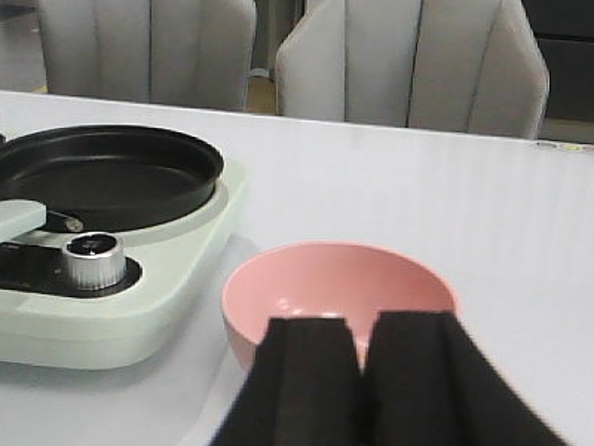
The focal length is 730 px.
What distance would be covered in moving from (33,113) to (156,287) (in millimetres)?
541

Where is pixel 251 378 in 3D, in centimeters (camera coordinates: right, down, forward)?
(-0.6, 2.0, 9.9)

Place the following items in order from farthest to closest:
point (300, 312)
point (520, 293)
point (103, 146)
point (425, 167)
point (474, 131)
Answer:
1. point (474, 131)
2. point (425, 167)
3. point (103, 146)
4. point (520, 293)
5. point (300, 312)

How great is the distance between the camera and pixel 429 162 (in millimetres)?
795

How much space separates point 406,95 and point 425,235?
769mm

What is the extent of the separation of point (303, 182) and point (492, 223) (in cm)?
18.7

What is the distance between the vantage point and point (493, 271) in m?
0.573

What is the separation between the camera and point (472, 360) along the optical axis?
100 millimetres

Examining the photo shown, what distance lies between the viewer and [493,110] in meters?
1.245

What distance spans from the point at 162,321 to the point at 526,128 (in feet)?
3.065

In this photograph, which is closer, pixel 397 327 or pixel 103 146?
pixel 397 327

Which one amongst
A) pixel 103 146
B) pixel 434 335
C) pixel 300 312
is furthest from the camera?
pixel 103 146

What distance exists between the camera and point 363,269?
18.16 inches

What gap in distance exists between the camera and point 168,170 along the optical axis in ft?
1.890

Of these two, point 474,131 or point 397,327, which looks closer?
point 397,327

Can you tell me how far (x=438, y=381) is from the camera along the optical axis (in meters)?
0.098

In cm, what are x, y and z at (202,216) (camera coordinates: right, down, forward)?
(-6.2, -0.5, 49.0)

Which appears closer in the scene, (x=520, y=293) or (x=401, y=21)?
(x=520, y=293)

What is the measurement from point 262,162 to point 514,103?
0.617 metres

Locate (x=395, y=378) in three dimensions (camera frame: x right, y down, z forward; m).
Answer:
(0.013, 0.021, 0.099)

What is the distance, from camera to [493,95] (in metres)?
1.243

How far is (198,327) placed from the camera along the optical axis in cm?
48.2

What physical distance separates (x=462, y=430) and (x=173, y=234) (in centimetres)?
39.4
